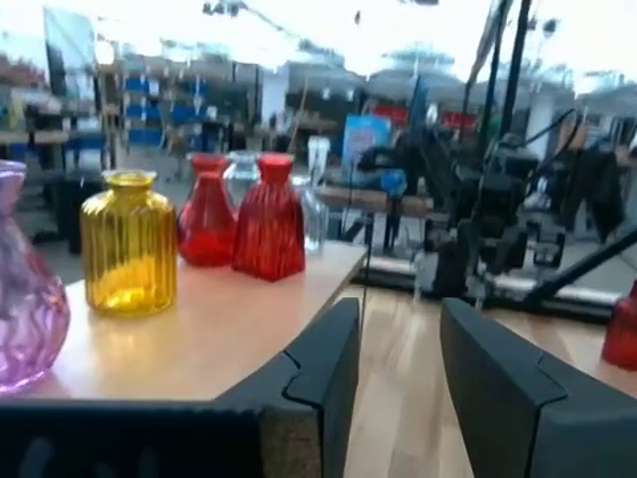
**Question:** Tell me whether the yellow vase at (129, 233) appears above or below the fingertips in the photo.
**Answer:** above

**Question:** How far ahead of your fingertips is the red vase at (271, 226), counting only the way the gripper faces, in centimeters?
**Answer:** roughly 28 centimeters

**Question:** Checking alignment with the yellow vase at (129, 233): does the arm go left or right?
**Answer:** left

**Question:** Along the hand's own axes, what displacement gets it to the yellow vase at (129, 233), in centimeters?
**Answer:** 17 centimeters to the left, 3 centimeters down, 17 centimeters forward

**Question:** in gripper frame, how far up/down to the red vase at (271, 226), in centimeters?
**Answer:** 6 centimeters down

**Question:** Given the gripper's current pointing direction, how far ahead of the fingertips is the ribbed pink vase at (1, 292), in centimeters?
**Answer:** roughly 8 centimeters

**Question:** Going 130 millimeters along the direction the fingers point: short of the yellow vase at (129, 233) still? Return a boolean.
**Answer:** true

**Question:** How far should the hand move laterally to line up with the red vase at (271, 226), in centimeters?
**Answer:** 10 centimeters to the left

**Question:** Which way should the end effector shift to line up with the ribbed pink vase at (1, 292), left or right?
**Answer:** left

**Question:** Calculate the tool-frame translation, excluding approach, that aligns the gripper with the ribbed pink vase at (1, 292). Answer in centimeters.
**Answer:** 18 centimeters to the left, 3 centimeters down

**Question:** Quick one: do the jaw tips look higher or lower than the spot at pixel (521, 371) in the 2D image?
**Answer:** higher

